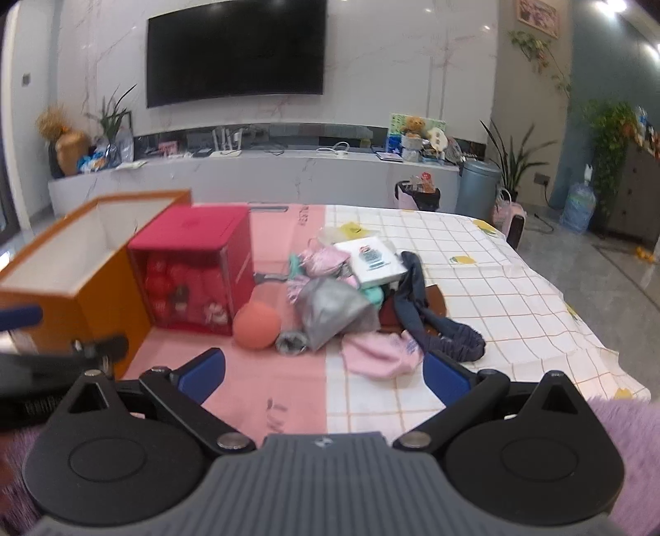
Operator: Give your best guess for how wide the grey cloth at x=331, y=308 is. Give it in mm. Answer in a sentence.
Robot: The physical width of the grey cloth at x=331, y=308 comes out to 72 millimetres.
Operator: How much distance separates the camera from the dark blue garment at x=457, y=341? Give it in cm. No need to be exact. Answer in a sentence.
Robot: The distance from the camera to the dark blue garment at x=457, y=341 is 33 centimetres.
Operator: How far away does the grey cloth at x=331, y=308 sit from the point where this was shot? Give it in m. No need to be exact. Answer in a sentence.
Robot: The distance between the lens and the grey cloth at x=331, y=308 is 0.31 metres.
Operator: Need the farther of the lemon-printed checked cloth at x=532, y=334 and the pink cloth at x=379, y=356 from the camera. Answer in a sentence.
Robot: Of the two, the lemon-printed checked cloth at x=532, y=334 and the pink cloth at x=379, y=356, the farther is the lemon-printed checked cloth.
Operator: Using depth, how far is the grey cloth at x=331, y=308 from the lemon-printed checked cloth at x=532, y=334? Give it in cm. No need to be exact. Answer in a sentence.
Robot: The straight-line distance between the grey cloth at x=331, y=308 and the lemon-printed checked cloth at x=532, y=334 is 28 centimetres.
